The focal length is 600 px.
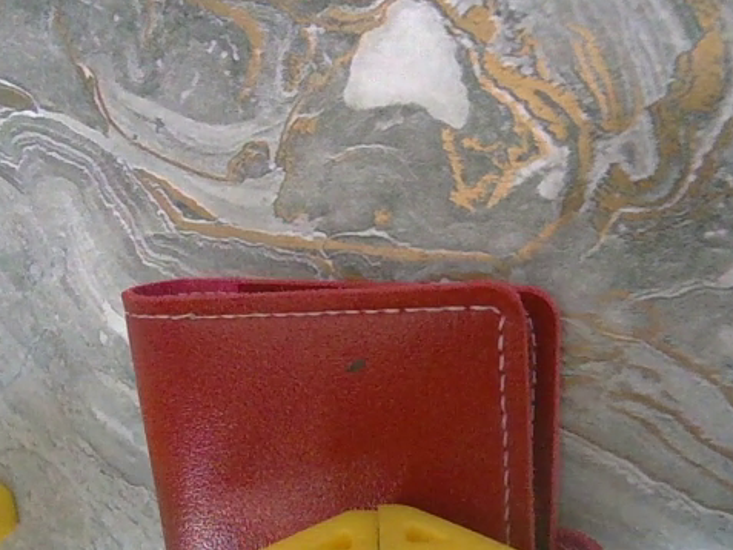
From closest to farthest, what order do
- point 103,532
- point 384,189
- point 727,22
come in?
1. point 727,22
2. point 384,189
3. point 103,532

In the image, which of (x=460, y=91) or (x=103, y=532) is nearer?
(x=460, y=91)

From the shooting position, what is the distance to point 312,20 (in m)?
0.102

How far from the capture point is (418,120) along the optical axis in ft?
0.318

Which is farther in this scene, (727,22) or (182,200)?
(182,200)

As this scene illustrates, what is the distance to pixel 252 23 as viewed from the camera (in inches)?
4.21

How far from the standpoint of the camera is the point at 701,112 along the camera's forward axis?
8.0 centimetres

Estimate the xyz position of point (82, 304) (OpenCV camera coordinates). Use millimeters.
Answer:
(-65, 7, 136)

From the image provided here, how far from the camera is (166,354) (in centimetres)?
9.8

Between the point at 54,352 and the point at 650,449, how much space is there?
13.0cm

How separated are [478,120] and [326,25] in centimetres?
3.1

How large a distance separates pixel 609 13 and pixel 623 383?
53 mm

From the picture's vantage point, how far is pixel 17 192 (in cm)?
14.0

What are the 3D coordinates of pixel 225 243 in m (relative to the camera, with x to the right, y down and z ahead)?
(-0.027, -0.006, 0.117)

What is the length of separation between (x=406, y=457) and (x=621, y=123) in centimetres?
5.8

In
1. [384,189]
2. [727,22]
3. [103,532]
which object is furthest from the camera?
[103,532]

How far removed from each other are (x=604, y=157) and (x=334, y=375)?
0.166 feet

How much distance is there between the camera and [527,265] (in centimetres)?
9.3

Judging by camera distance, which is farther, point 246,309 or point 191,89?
point 191,89

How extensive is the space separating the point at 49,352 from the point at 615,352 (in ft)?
0.415

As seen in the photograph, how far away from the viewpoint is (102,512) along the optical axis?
0.145 meters

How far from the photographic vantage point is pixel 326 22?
101 mm

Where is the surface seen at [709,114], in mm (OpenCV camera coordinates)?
(45, -21, 80)
